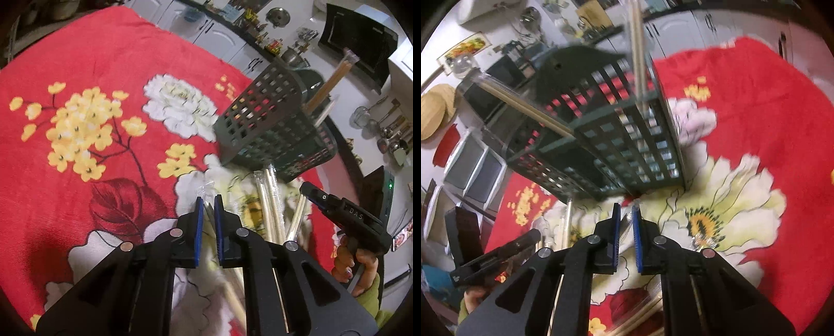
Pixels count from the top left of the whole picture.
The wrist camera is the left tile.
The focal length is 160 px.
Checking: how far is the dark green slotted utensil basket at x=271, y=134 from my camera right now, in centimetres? 15.1 cm, roughly.
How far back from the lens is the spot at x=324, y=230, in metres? Maybe 0.301 m.
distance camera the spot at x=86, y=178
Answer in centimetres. About 8.6 cm from the camera.
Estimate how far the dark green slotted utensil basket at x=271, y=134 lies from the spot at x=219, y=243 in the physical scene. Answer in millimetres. Somewhere around 120 mm.
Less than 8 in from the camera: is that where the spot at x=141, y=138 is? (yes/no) yes
